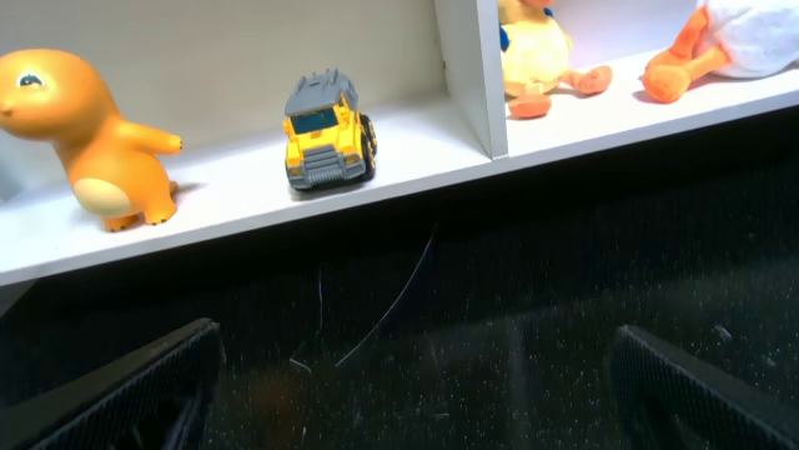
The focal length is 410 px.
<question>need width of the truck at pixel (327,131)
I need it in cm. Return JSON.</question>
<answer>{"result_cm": 6.7}</answer>
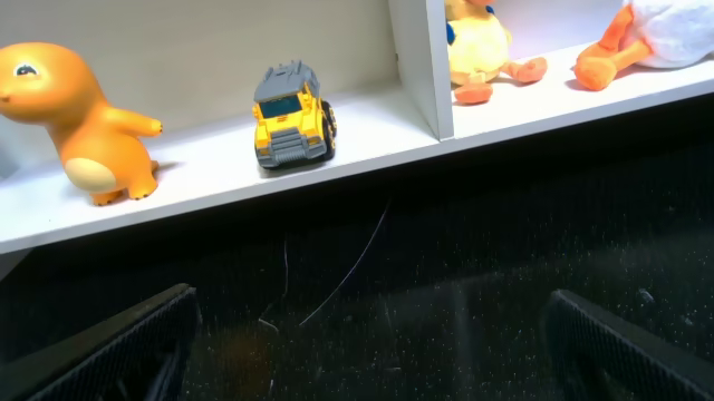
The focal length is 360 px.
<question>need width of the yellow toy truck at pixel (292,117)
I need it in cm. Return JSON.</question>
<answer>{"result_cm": 6.7}</answer>
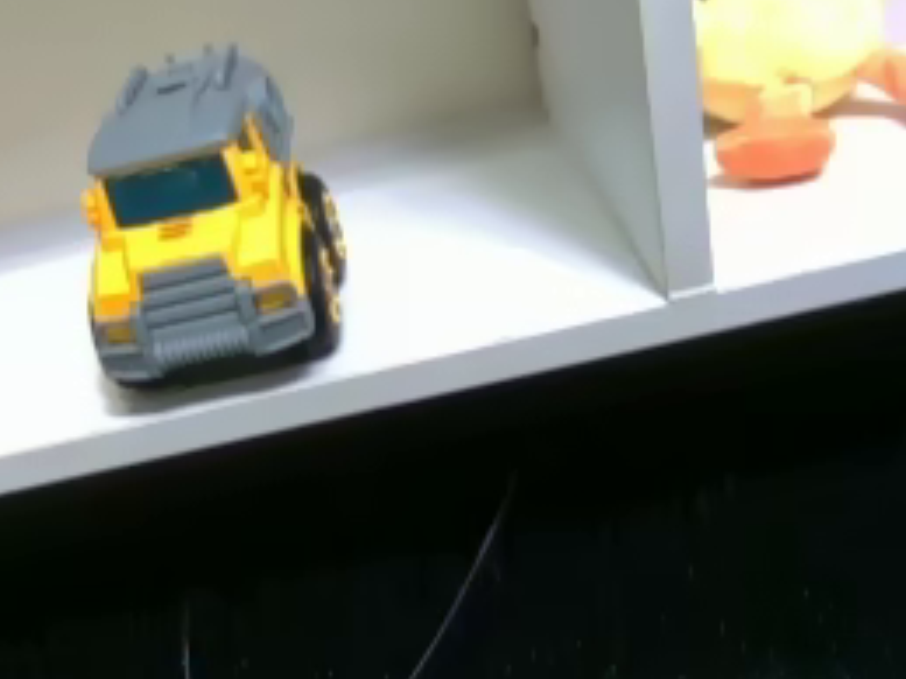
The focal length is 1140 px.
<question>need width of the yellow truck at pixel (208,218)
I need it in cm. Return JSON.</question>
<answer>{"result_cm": 6.8}</answer>
